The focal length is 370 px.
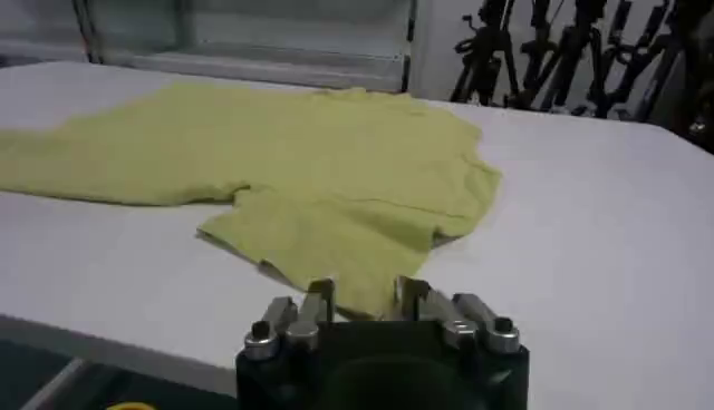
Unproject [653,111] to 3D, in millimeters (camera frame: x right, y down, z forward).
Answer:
(879, -302, 1100)

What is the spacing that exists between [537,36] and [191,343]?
4.053 ft

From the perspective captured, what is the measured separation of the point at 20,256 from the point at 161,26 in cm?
143.4

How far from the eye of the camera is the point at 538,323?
213 millimetres

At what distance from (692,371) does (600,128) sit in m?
0.483

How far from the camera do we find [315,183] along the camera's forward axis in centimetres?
34.4

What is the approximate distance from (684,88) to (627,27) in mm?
357

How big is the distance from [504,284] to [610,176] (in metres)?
0.267

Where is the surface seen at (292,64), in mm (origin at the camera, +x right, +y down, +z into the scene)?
(-234, -507, 1260)

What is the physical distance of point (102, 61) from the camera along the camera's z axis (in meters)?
1.134

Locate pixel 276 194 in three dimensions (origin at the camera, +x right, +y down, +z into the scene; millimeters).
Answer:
(-74, -15, 321)

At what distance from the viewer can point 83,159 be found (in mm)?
358

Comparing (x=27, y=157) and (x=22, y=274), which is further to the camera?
(x=27, y=157)

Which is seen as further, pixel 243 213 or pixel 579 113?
pixel 579 113

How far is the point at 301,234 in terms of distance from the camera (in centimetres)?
27.1

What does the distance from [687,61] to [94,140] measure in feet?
4.773

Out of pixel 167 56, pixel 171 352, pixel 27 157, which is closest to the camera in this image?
pixel 171 352

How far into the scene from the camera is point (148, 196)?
0.305m

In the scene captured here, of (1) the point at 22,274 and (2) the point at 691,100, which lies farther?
(2) the point at 691,100

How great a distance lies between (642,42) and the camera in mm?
1200

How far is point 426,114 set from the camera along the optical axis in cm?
55.9

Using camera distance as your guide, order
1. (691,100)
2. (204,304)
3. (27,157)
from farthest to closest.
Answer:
(691,100) > (27,157) > (204,304)

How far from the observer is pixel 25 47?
49.58 inches
